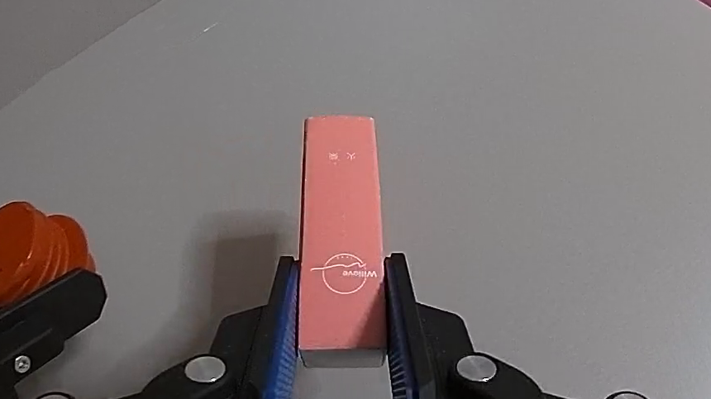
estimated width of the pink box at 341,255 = 2 centimetres
